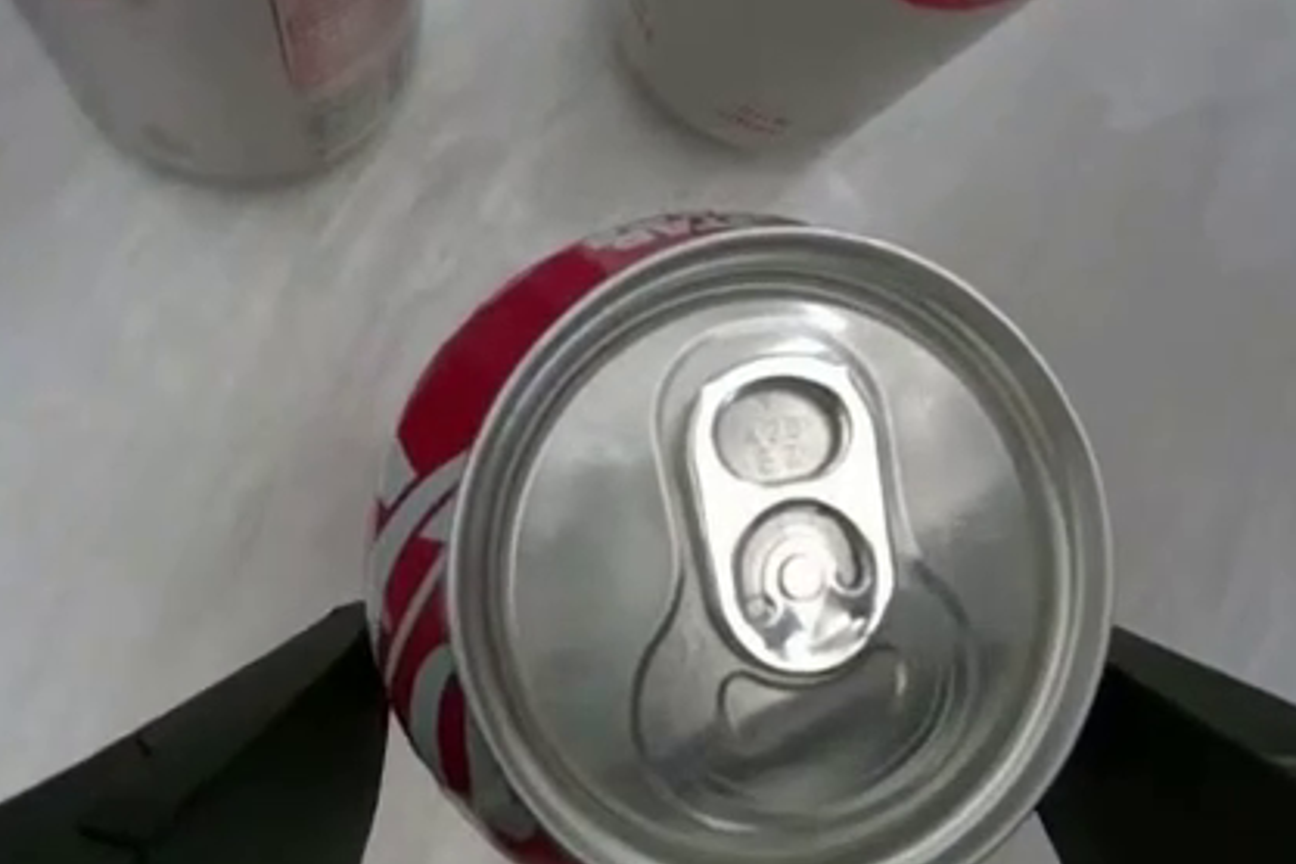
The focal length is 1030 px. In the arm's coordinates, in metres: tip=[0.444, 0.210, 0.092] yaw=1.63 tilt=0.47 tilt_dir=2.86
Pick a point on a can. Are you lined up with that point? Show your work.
Can: at (741, 576)
Spot straight below the gripper: (707, 677)
Offset right in the picture ≈ -0.005 m, ignoring height (the point only appears right of the landing spot because of the viewpoint)
Offset up in the picture ≈ 0.010 m
Picture right, in the arm's axes = (cos(yaw), sin(yaw)) = (cos(1.63), sin(1.63)) = (-0.059, 0.998)
Picture up, in the arm's axes = (-sin(yaw), cos(yaw)) = (-0.998, -0.059)
Move = offset right × picture right + offset up × picture up = -0.005 × (-0.059, 0.998) + 0.010 × (-0.998, -0.059) = (-0.010, -0.006) m
Goal = tip + move = (0.444, 0.210) + (-0.010, -0.006) = (0.434, 0.204) m
Distance to move = √((-0.010)² + (-0.006)²) = 0.012 m
Lined up (within 0.02 m)? 0.012 < 0.02, so yes
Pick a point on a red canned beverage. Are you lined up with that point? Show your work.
Red canned beverage: at (781, 32)
Spot straight below the gripper: (707, 677)
Offset right in the picture ≈ 0.024 m
Offset up in the picture ≈ 0.097 m
Picture right, in the arm's axes = (cos(yaw), sin(yaw)) = (cos(1.63), sin(1.63)) = (-0.059, 0.998)
Picture up, in the arm's axes = (-sin(yaw), cos(yaw)) = (-0.998, -0.059)
Move = offset right × picture right + offset up × picture up = 0.024 × (-0.059, 0.998) + 0.097 × (-0.998, -0.059) = (-0.098, 0.018) m
Goal = tip + move = (0.444, 0.210) + (-0.098, 0.018) = (0.346, 0.228) m
Distance to move = √((-0.098)² + 0.018²) = 0.100 m
Lined up (within 0.02 m)? 0.100 ≥ 0.02, so no
